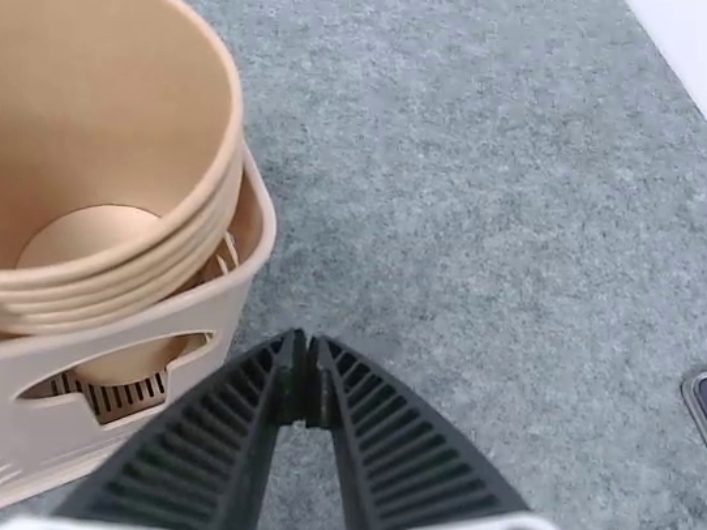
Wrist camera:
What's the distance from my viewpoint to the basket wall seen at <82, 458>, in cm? 21.9 cm
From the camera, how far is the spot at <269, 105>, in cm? 35.5 cm
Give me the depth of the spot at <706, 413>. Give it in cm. 33.4 cm
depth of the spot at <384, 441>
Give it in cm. 9.9 cm
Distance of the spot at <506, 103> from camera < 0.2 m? No
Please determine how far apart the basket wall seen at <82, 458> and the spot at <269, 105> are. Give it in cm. 22.2 cm
